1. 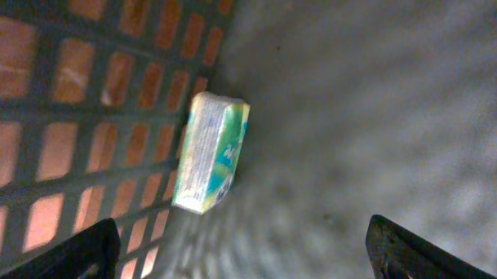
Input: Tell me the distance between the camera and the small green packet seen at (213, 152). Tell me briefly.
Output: Roughly 6.7 inches.
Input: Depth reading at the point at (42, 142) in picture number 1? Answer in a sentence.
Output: The point at (42, 142) in picture number 1 sits about 4.5 inches away.
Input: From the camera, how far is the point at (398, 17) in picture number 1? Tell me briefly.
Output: Roughly 7.0 inches.
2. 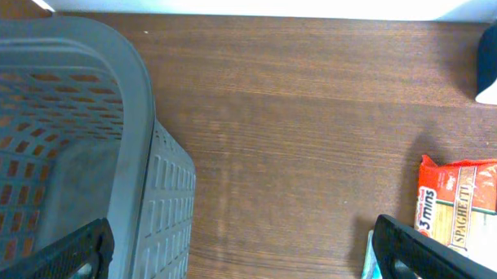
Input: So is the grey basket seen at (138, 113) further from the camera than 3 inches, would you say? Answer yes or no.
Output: yes
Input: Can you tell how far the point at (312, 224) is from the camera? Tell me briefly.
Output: Roughly 15.7 inches.
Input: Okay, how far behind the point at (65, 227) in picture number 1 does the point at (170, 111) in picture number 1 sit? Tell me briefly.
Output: My estimate is 1.8 inches.
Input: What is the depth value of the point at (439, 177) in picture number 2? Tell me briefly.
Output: Approximately 14.2 inches.
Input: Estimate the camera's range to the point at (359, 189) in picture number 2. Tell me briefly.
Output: Looks like 15.9 inches.
